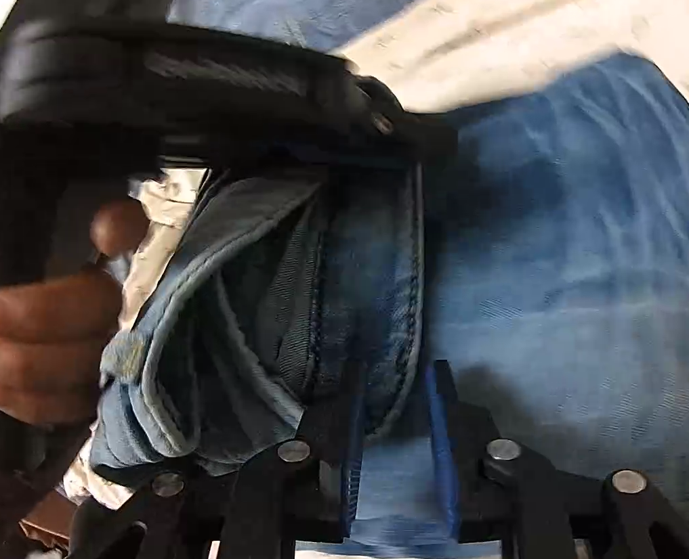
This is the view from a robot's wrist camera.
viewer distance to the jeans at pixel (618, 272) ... 119 mm.
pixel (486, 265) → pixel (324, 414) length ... 89 mm.
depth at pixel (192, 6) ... 501 mm.
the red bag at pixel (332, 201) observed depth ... Not in view.
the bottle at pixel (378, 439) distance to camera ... No bottle in this image.
